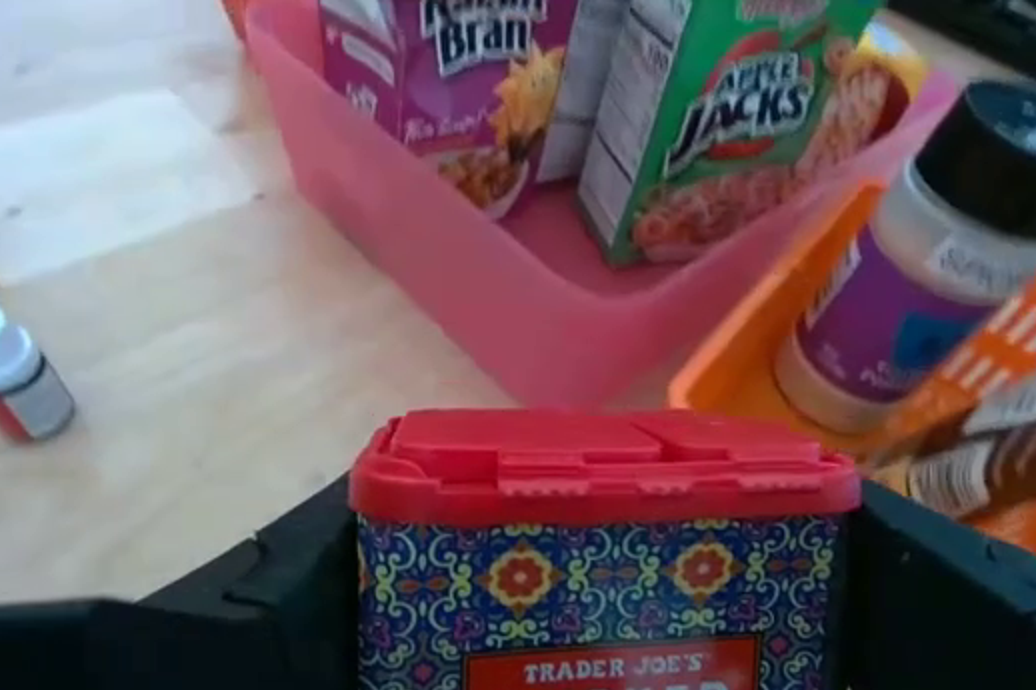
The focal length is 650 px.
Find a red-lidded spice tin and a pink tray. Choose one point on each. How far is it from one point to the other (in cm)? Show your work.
Red-lidded spice tin: at (599, 551), depth ≈ 6.8 cm
Pink tray: at (493, 271), depth ≈ 18.4 cm
Offset in the image plane ≈ 5.0 cm
Depth offset = 18.4 - 6.8 = 11.6 cm
Total distance = sqrt(offset in the image plane^2 + depth offset^2) = sqrt(5.0^2 + 11.6^2) = 12.6 cm
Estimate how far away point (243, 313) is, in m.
0.226
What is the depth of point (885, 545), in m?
0.077
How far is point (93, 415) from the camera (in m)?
0.193
